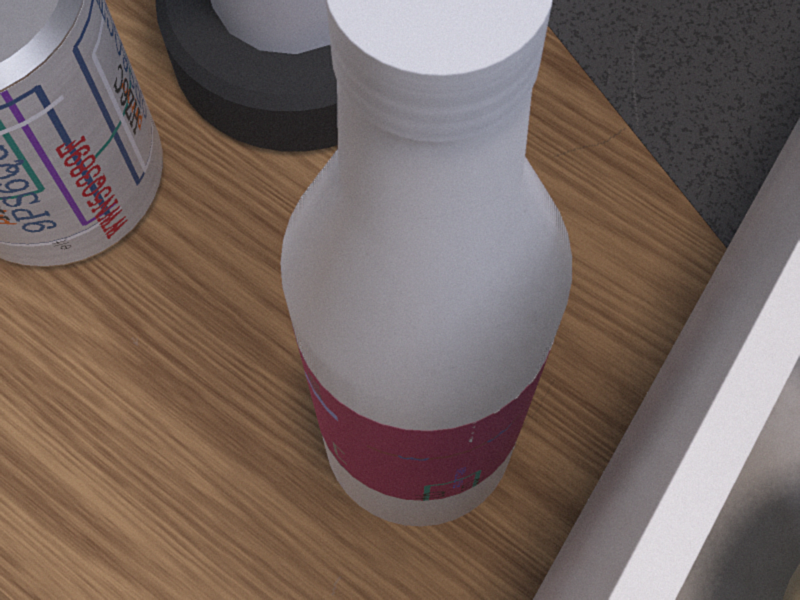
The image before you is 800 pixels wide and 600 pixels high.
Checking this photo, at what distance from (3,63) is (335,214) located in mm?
130

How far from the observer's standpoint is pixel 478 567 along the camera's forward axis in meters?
0.35

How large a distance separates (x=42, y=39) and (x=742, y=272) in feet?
0.59

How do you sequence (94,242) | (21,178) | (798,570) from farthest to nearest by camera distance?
(94,242), (21,178), (798,570)

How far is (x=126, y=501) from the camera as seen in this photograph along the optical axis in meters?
0.35

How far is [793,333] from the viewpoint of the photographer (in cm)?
14.1

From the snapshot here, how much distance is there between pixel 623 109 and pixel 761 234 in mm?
179

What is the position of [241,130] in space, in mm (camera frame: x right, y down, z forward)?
(-54, -58, 389)

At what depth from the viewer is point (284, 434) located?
14.28 inches

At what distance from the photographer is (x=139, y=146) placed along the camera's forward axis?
36.2cm

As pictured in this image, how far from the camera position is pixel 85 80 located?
0.31 metres

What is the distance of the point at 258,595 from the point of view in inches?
13.57

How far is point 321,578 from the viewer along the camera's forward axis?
0.35m

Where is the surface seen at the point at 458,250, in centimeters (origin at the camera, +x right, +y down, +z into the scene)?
(1.0, -0.8, 19.2)

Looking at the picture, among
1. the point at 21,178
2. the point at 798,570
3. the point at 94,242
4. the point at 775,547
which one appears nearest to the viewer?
the point at 798,570

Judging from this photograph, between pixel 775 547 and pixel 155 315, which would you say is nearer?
pixel 775 547

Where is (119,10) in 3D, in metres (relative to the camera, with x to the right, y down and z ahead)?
(-0.104, -0.107, 0.422)

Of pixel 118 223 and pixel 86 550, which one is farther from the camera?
pixel 118 223

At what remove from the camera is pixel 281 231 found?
1.275 ft

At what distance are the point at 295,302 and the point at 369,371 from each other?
0.02 metres

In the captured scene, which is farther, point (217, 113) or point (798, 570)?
point (217, 113)

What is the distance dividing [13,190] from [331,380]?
0.469ft

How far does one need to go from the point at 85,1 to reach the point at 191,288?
11.2 centimetres
